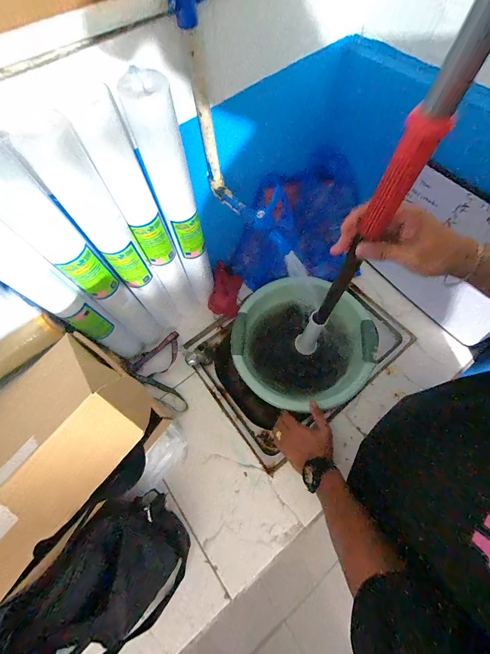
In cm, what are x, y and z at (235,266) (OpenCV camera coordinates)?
(-2.8, -16.6, 75.7)

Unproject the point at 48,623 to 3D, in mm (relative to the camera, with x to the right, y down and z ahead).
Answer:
(-296, 445, 430)

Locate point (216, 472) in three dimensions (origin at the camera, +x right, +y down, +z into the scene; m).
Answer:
(-0.062, 0.316, 0.612)

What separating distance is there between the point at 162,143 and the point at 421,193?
51.3 centimetres

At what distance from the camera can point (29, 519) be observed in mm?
269

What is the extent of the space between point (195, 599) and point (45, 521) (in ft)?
1.382

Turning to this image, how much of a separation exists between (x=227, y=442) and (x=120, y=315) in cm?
36.6

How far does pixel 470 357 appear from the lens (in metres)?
0.648

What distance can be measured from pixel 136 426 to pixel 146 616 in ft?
1.489

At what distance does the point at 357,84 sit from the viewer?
0.507 meters

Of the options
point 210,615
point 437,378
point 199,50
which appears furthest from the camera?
point 437,378

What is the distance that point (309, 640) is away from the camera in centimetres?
116.5

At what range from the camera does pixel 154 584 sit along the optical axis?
521 millimetres

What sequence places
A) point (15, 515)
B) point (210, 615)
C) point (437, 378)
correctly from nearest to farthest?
point (15, 515) < point (210, 615) < point (437, 378)

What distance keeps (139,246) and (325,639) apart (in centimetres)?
164.7

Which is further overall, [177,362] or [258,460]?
[177,362]

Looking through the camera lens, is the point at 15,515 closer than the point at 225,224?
Yes

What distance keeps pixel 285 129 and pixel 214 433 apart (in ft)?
2.206

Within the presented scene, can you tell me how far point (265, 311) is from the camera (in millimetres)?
743

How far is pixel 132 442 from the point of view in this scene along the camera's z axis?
294 mm

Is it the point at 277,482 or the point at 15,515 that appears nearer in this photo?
the point at 15,515

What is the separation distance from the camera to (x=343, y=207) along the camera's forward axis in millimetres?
701

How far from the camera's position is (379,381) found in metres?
0.654
